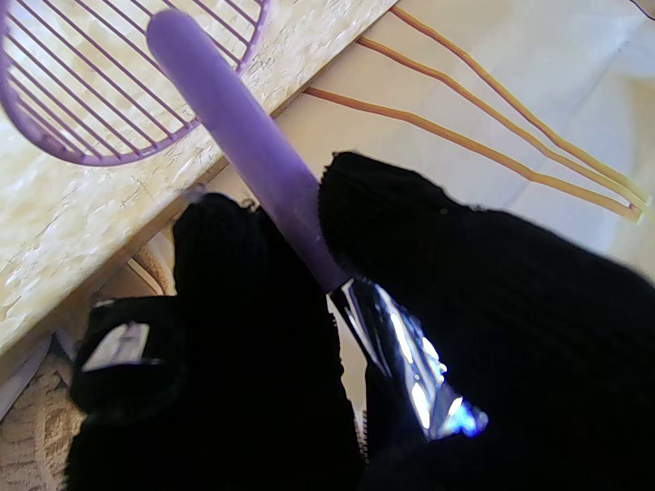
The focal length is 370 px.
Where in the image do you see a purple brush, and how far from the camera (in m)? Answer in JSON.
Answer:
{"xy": [241, 129], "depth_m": 0.092}

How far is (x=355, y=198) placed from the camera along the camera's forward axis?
0.076m

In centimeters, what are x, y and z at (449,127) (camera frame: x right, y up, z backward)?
(13.2, 12.9, -40.1)

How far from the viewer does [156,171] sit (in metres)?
0.316

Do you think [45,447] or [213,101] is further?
[45,447]

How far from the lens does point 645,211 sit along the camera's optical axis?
0.374 meters

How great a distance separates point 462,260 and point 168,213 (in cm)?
38.1

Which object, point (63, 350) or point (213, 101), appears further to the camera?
point (63, 350)

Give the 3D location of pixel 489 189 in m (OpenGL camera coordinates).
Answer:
(0.165, 0.057, -0.376)

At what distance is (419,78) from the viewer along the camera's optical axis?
426mm

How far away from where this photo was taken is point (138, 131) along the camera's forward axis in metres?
0.263

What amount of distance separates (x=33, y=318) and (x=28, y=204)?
15.2 centimetres

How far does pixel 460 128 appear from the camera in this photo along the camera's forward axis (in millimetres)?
401

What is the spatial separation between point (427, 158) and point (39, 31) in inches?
12.76

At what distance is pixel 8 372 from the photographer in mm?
358

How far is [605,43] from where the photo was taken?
0.454 m

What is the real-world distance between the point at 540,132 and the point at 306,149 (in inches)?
10.06

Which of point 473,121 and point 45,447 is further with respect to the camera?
point 473,121
